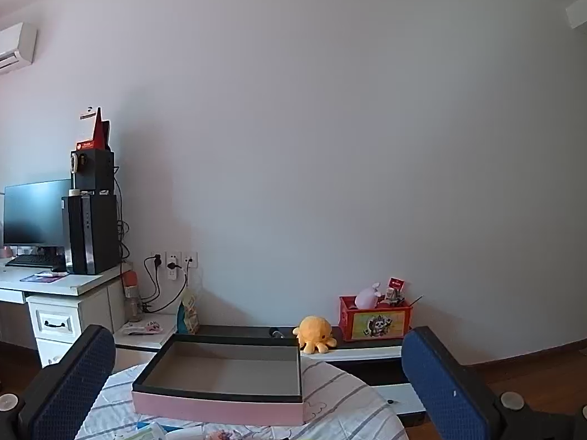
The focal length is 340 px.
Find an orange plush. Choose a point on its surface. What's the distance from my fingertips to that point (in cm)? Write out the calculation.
Where the fingertips would meet: pixel (258, 327), depth ~ 12.9 cm
Orange plush: pixel (314, 333), depth ~ 144.1 cm
Forward = object depth - fingertip depth = 144.1 - 12.9 = 131.2 cm
Right of the fingertips ~ 25.5 cm
Down from the fingertips ~ 40.3 cm
Total distance = sqrt(forward**2 + right**2 + down**2) = sqrt(131.2**2 + 25.5**2 + 40.3**2) = 139.6 cm
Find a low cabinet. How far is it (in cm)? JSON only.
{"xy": [368, 355], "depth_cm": 136.2}
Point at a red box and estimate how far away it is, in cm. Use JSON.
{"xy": [374, 319], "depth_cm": 150.2}
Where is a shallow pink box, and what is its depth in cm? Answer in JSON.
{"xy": [218, 408], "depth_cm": 49.3}
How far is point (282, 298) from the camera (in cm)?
174.7
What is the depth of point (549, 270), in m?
1.619
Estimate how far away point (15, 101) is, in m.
1.799
